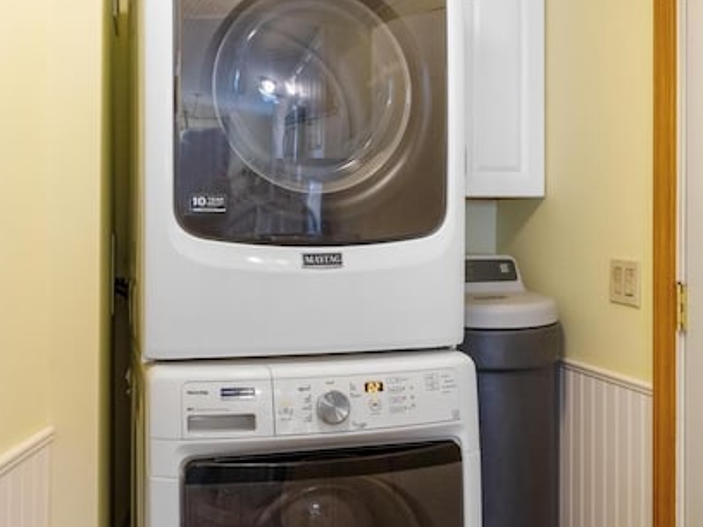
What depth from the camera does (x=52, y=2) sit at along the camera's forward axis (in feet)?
4.03

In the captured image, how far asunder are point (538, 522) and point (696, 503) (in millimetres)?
387

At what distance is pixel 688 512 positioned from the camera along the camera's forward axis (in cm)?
148

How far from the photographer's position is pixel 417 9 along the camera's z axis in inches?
51.4

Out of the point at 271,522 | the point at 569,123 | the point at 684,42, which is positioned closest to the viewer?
the point at 271,522

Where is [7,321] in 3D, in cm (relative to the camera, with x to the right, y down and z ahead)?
(-65, 11, 111)

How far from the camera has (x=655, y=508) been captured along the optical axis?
59.9 inches

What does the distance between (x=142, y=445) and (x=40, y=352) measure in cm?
29

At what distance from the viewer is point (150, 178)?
1147mm

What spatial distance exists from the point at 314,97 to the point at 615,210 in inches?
34.4

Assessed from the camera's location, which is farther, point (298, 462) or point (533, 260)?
point (533, 260)

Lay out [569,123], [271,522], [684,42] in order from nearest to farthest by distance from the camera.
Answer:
[271,522] < [684,42] < [569,123]

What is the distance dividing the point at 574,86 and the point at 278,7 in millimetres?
941

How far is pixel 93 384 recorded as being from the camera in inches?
49.9

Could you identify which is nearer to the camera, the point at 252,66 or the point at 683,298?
the point at 252,66

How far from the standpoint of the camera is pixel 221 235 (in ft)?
3.89

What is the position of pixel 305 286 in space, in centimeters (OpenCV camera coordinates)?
(-9, 5, 123)

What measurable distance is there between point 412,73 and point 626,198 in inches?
26.7

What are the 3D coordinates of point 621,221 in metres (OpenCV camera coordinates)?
(0.68, -0.11, 1.64)

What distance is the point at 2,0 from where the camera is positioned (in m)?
1.08

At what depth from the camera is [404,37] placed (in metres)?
1.30

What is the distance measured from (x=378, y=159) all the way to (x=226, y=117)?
329 millimetres

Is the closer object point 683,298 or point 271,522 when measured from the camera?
point 271,522
